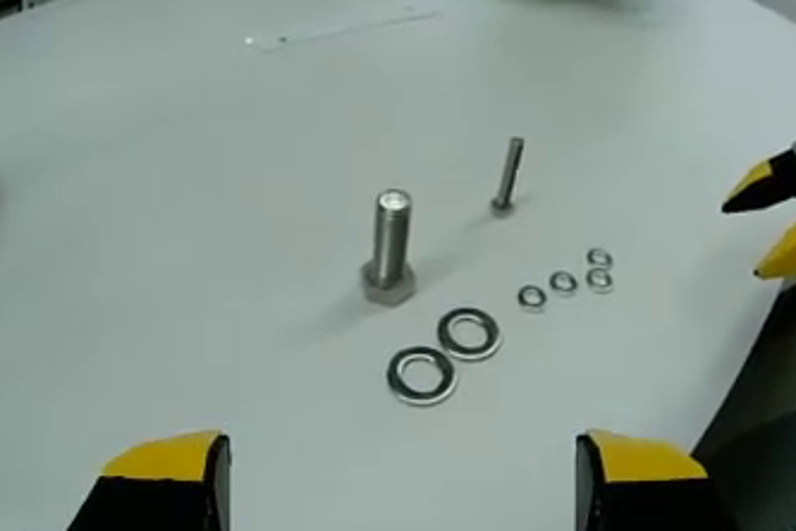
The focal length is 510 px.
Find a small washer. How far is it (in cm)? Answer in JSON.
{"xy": [402, 357], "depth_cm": 26.6}
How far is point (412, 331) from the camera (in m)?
0.281
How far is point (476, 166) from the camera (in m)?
0.410
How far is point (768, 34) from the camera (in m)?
1.042
